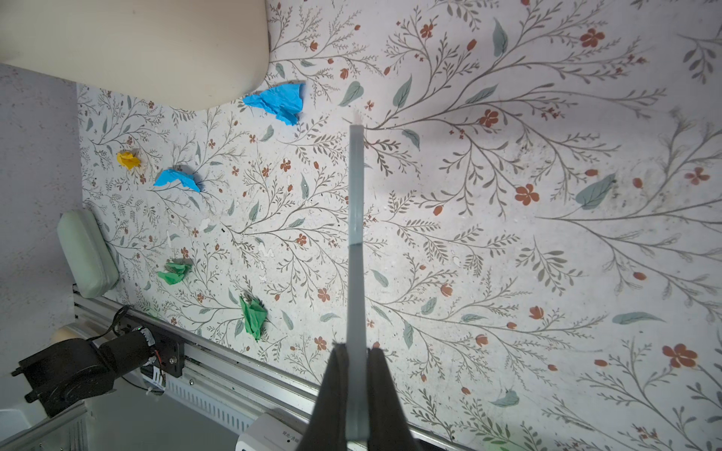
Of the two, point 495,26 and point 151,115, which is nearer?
point 495,26

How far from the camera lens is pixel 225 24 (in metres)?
0.264

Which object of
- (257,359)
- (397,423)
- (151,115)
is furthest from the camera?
(151,115)

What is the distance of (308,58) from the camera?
1.032 feet

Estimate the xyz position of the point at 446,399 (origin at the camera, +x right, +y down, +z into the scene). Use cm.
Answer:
(9.6, 18.5, 27.7)

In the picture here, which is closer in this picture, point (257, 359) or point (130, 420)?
point (257, 359)

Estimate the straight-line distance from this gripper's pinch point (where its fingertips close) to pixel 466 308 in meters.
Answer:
0.205

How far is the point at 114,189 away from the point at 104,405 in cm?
48.6

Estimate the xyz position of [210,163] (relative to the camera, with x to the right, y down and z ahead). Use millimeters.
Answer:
(-234, -83, 397)

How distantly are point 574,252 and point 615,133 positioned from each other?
0.318 feet

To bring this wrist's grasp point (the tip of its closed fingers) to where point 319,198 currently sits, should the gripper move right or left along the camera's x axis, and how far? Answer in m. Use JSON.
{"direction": "left", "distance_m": 0.049}

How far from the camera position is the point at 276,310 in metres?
0.365

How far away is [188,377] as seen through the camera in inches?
17.85

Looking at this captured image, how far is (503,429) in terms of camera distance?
0.841 ft

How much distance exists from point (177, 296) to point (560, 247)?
0.566 metres

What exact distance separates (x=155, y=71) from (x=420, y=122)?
0.921ft

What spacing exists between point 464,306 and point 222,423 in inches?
17.68

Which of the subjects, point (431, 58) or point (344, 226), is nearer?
point (431, 58)

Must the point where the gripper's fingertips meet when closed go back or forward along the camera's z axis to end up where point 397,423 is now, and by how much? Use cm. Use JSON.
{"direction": "back", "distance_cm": 3.3}

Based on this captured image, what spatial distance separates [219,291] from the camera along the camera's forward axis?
0.409m

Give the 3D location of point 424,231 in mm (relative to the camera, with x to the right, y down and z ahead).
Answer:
(71, 12, 274)

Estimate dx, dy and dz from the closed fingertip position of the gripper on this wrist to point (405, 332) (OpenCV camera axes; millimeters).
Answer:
(55, 71, 196)

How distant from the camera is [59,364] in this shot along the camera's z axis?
35.7 cm

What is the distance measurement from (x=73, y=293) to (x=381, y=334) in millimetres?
792

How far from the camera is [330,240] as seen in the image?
1.052 ft

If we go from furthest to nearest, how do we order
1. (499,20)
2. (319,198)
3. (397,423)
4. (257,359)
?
(257,359) > (319,198) > (499,20) > (397,423)

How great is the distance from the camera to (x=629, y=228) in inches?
8.17
